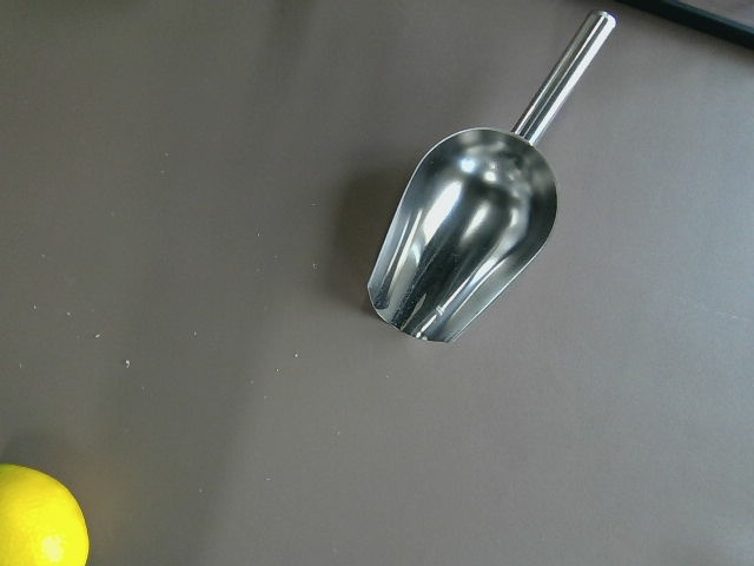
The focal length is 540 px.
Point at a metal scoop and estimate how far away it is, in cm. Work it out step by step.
Location: (475, 215)
Edge pixels: (441, 140), (555, 197)
Size in the image = sqrt((555 - 441)^2 + (197 - 140)^2) = 127 px
True size: about 8.1 cm
Distance from the camera = focal length * true size / size in the image = 540 * 8.1 / 127 = 34.4 cm
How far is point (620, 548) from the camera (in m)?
0.388
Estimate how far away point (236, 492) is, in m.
0.370
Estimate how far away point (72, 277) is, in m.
0.366
